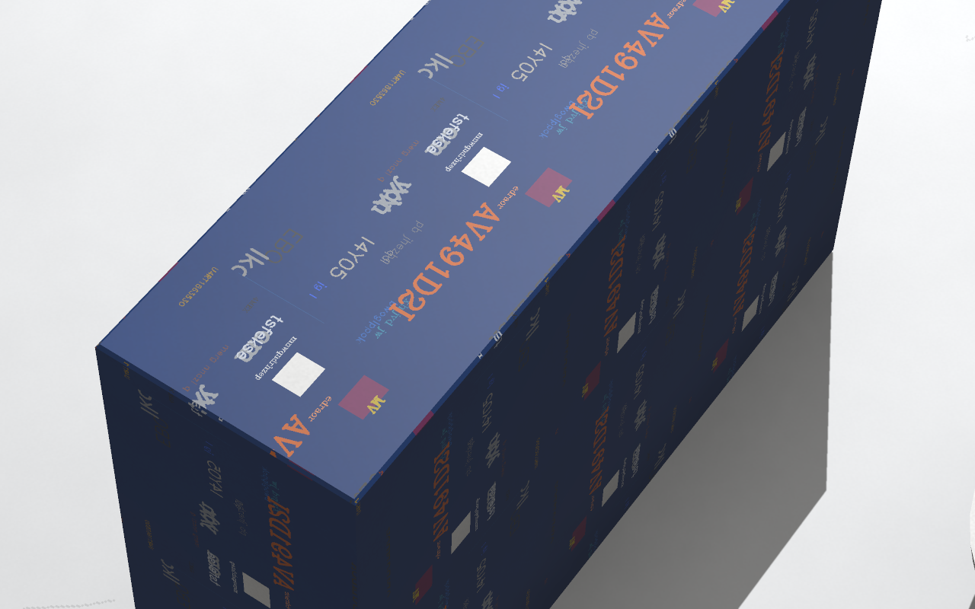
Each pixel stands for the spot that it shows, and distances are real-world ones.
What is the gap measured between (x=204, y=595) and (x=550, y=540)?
0.10 metres

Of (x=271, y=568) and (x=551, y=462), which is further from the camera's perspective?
(x=551, y=462)

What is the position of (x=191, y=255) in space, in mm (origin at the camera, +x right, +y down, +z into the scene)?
(-63, -10, 609)

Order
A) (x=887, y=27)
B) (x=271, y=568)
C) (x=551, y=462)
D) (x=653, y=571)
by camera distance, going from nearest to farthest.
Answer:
1. (x=271, y=568)
2. (x=551, y=462)
3. (x=653, y=571)
4. (x=887, y=27)

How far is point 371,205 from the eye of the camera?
61.8cm

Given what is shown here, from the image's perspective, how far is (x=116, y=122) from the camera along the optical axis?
83.0 centimetres

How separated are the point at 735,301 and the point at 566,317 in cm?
12.3

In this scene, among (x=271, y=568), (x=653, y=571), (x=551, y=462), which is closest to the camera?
(x=271, y=568)

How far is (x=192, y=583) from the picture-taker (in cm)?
65.0

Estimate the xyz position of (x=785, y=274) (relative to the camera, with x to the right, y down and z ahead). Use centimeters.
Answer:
(8.1, -0.8, 77.5)

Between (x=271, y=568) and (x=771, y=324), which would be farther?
(x=771, y=324)

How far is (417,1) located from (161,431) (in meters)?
0.29

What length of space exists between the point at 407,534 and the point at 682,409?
16.0cm

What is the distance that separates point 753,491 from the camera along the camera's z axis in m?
0.76

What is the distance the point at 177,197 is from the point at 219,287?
0.704 ft

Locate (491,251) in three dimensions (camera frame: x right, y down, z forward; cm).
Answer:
(0.1, -1.1, 61.1)

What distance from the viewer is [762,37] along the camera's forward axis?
65.3 cm

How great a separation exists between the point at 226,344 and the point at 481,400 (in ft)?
0.18

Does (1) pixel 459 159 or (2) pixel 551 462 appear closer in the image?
(1) pixel 459 159

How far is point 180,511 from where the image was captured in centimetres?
62.7

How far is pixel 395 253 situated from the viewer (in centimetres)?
61.0

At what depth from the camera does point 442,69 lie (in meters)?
0.64

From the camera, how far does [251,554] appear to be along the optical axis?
2.033 ft
